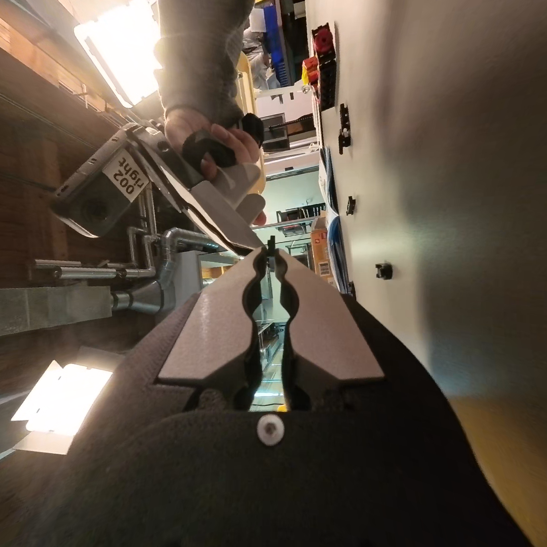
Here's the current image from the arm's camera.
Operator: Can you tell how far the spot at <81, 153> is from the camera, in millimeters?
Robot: 2493
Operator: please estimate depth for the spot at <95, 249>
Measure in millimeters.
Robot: 2579
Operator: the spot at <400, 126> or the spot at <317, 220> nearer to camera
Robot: spot at <400, 126>
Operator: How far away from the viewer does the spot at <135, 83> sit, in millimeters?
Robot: 799
